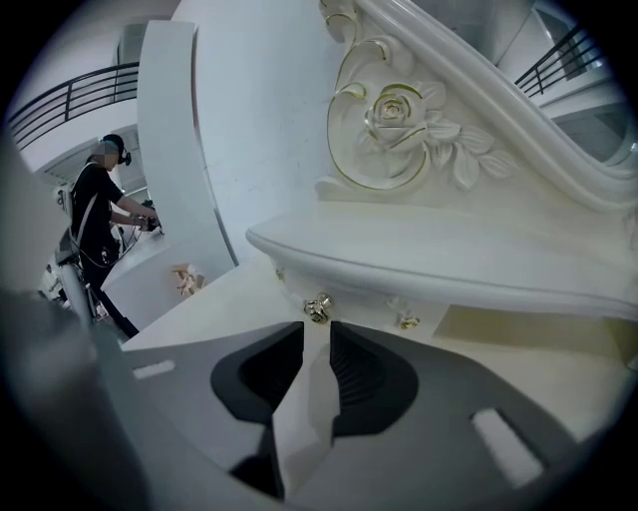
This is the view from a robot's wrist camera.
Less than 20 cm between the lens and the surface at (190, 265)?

no

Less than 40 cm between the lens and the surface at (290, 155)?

yes

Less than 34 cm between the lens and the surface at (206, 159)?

no

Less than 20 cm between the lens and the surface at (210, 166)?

no

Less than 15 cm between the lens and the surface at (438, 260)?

yes

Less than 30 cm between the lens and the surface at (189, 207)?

no

